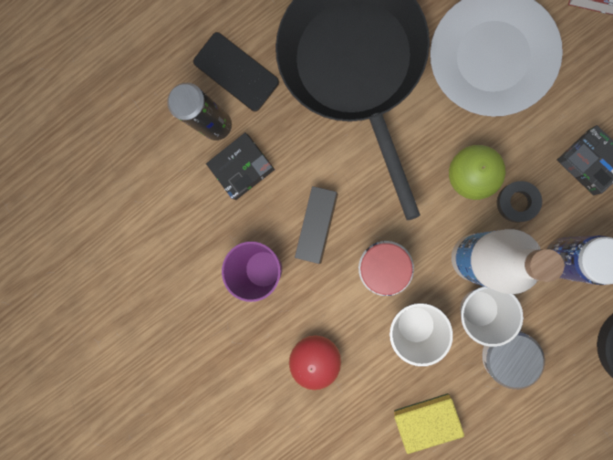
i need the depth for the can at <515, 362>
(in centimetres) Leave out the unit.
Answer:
65.5
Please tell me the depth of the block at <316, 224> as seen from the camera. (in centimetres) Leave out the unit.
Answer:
71.0
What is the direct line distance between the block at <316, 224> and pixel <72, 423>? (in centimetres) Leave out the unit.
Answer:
53.9
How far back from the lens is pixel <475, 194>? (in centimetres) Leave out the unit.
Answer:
65.2
